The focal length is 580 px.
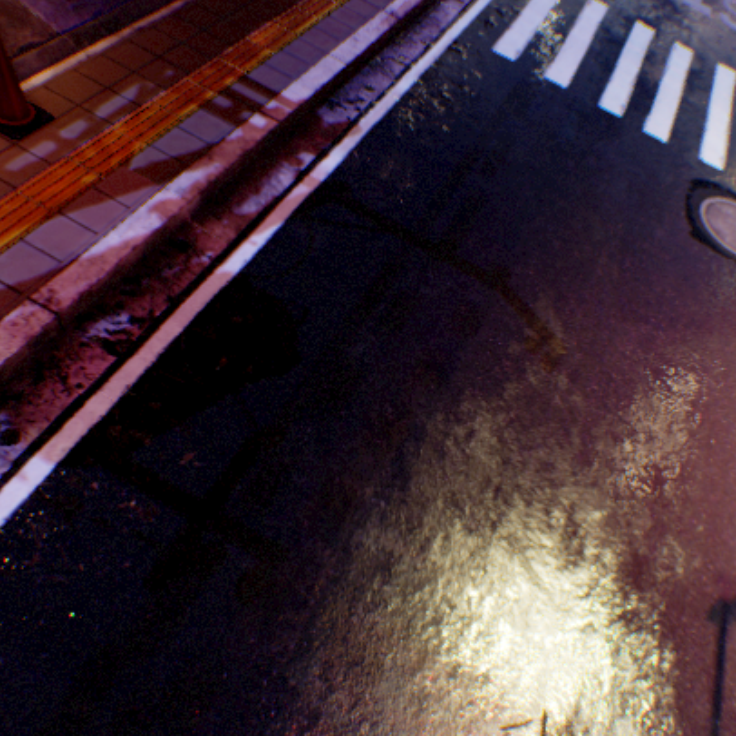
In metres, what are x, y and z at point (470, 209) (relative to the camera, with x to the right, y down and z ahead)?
(1.01, -1.55, 5.70)

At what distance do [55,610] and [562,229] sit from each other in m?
5.34

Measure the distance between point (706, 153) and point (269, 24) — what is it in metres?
5.68

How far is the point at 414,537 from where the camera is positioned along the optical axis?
3.73 meters

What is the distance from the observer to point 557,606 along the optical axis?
371 centimetres

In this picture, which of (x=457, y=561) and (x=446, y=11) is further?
(x=446, y=11)

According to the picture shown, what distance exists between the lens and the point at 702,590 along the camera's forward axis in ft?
13.3

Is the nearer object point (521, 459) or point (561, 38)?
point (521, 459)

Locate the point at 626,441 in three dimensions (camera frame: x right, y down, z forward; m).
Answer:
(2.07, 0.59, 4.60)

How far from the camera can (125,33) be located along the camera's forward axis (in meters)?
5.49

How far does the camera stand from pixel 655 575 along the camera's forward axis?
4011 mm

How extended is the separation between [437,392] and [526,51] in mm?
5827

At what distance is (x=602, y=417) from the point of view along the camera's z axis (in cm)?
467

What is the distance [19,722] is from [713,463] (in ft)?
16.3

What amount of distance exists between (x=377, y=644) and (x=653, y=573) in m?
2.07

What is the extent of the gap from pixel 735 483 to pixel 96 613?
469 cm

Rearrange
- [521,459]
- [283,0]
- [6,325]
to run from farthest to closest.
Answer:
[283,0]
[521,459]
[6,325]

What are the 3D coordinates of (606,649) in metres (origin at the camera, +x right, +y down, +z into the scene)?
(1.52, 1.79, 3.64)

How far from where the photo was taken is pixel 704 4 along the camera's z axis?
10.6 meters

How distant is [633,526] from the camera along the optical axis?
418cm

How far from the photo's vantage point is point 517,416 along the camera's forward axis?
14.7ft

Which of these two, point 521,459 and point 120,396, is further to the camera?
point 521,459

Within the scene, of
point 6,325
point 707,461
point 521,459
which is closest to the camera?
point 6,325
